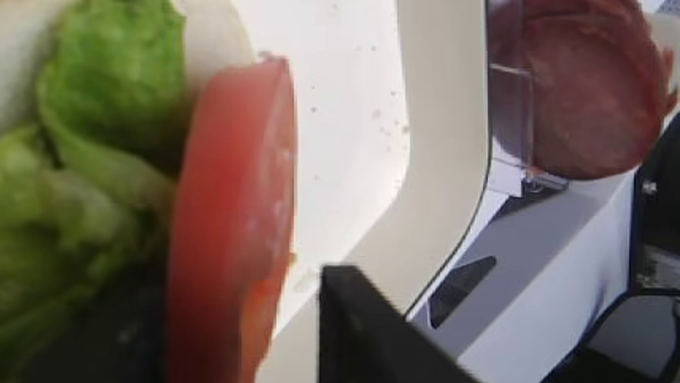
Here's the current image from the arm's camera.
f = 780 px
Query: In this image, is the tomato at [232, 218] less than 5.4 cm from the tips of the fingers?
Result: Yes.
